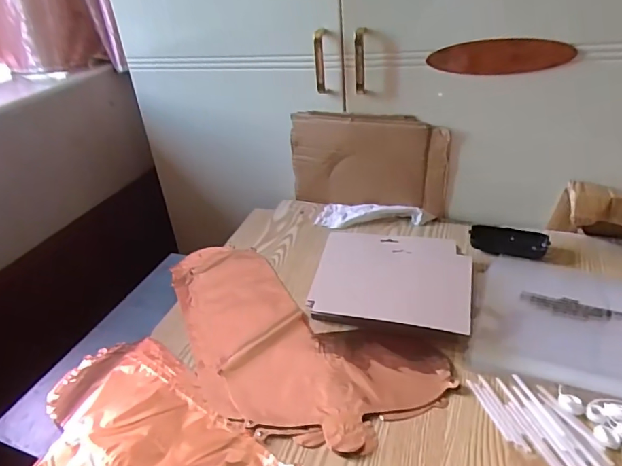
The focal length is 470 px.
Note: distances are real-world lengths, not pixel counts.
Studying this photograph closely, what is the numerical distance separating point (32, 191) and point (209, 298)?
62.0cm

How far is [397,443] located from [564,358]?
23.6 cm

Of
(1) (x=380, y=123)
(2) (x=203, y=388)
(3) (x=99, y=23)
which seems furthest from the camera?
(3) (x=99, y=23)

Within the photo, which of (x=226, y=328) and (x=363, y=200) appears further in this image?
(x=363, y=200)

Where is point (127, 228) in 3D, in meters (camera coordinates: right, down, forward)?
(-0.530, -0.013, 1.328)

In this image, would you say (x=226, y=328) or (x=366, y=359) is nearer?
(x=366, y=359)

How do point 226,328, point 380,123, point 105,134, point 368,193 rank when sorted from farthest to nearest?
point 105,134 → point 368,193 → point 380,123 → point 226,328

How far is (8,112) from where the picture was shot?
97.5 cm

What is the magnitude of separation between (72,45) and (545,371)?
4.063ft

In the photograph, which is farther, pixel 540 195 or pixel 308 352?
pixel 540 195

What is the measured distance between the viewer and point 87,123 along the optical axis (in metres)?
1.183

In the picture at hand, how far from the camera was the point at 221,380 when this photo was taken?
1.895 feet

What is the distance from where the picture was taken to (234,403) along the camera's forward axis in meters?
0.544

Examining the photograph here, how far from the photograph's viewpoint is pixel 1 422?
0.564m

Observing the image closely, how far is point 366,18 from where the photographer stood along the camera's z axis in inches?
29.97

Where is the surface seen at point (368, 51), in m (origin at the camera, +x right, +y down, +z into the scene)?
(0.091, -0.289, 0.760)

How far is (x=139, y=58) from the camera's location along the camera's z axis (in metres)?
1.010

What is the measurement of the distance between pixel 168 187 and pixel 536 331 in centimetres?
86.3

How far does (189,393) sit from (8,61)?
1.216m

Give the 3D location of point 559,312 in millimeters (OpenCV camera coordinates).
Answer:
(320, 104, 635)

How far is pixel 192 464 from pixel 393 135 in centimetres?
58.7

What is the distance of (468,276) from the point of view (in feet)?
2.190

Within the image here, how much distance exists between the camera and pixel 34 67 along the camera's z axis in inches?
44.53
